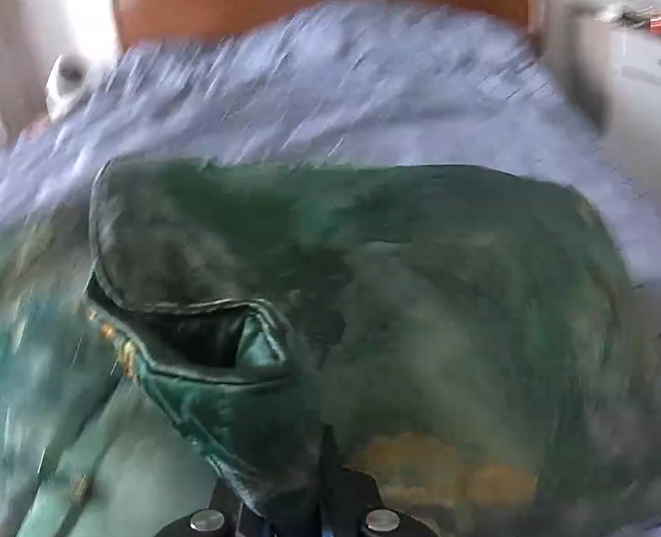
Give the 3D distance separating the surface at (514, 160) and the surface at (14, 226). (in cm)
Approx. 69.4 cm
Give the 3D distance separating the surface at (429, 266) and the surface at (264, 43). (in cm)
Approx. 140.2 cm
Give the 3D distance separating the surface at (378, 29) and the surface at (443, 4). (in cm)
Approx. 42.2 cm
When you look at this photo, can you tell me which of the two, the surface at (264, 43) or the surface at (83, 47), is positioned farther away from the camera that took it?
The surface at (83, 47)
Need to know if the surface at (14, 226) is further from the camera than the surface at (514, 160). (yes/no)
No
